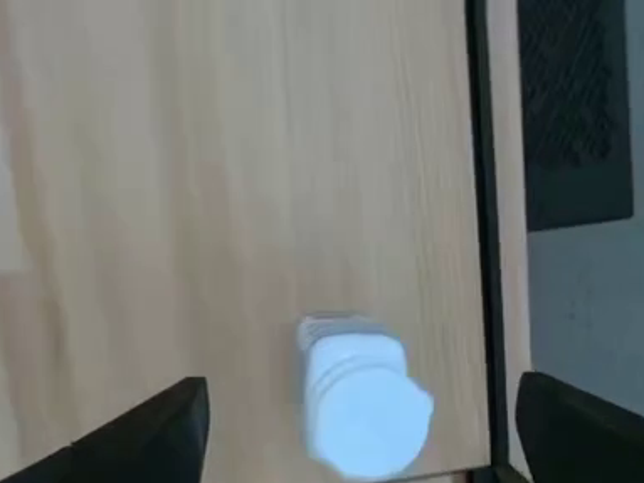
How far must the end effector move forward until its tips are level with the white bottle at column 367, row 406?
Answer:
2.5 in.
